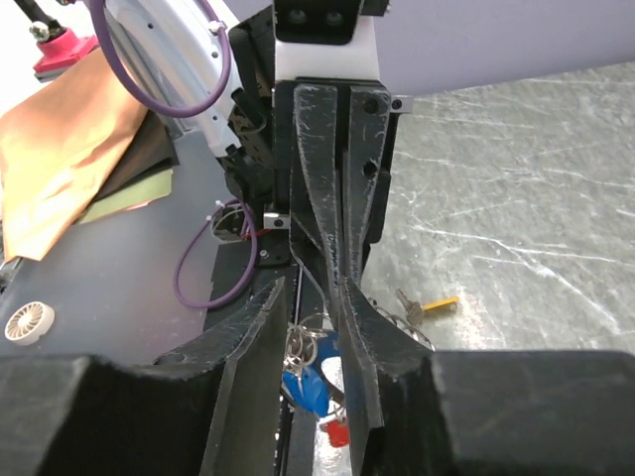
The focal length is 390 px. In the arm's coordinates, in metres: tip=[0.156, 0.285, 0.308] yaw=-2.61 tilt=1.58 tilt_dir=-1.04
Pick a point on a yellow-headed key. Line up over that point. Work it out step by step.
Yellow-headed key: at (427, 306)
Where the gripper would land: (385, 452)
Error right in the picture ≈ 0.062 m
Error up in the picture ≈ 0.142 m
Picture right, in the arm's axes = (cos(yaw), sin(yaw)) = (cos(-2.61), sin(-2.61)) = (-0.862, -0.507)
Picture up, in the arm's axes = (-sin(yaw), cos(yaw)) = (0.507, -0.862)
Move = error right · picture right + error up · picture up = 0.062 · (-0.862, -0.507) + 0.142 · (0.507, -0.862) = (0.019, -0.154) m
Goal = tip + move = (0.156, 0.285) + (0.019, -0.154) = (0.175, 0.131) m
Length of the move = √(0.019² + (-0.154)²) = 0.155 m
Lined up before moving (within 0.02 m)? 0.155 ≥ 0.02, so no
